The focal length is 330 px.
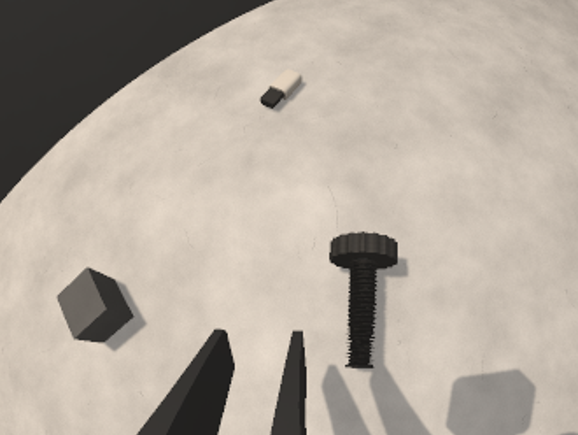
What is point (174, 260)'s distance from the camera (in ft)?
0.70

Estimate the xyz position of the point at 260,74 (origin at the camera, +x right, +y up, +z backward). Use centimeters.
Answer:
(-2.7, 12.5, -27.5)

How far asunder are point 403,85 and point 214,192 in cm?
17.7

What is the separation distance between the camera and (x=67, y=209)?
244 millimetres

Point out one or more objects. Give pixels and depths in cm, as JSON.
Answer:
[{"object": "cube", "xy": [93, 306], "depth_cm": 17.4}, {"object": "bolt", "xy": [361, 286], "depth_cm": 16.9}, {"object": "plug", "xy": [281, 88], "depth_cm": 24.9}]

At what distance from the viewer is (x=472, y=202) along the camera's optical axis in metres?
0.21

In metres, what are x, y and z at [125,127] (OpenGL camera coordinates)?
(-0.148, 0.082, -0.270)

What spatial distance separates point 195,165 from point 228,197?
0.04 meters

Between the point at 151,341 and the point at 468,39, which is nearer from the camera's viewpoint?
the point at 151,341

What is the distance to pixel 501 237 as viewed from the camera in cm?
19.5

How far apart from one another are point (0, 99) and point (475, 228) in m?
0.60

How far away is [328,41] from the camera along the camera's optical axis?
0.29 meters

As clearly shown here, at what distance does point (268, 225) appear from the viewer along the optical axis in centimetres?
21.7

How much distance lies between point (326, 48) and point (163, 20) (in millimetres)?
337

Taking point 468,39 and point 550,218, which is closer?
point 550,218

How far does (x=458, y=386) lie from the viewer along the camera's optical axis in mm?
162

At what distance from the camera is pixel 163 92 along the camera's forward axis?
281 millimetres

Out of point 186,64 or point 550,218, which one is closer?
point 550,218
